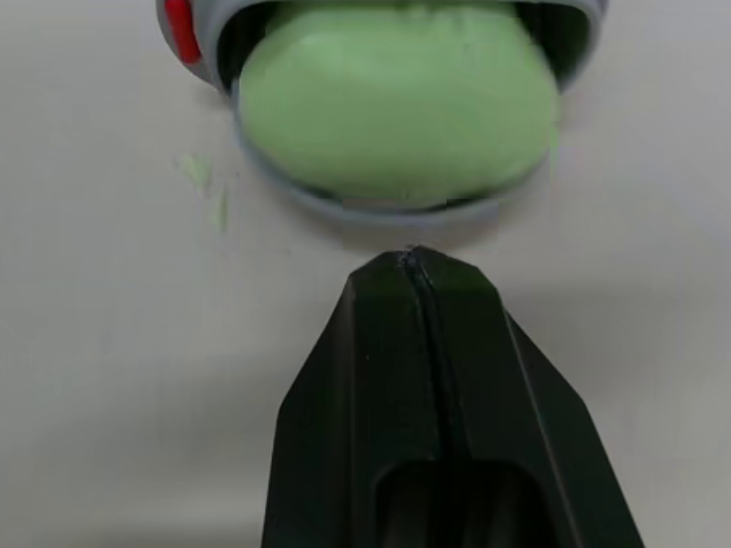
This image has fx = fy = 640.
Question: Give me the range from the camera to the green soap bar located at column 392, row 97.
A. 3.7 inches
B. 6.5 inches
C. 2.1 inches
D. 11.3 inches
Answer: A

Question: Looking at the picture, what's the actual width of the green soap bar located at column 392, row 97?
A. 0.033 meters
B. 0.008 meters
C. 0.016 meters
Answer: A

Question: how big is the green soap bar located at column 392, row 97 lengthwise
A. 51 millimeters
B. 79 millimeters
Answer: A

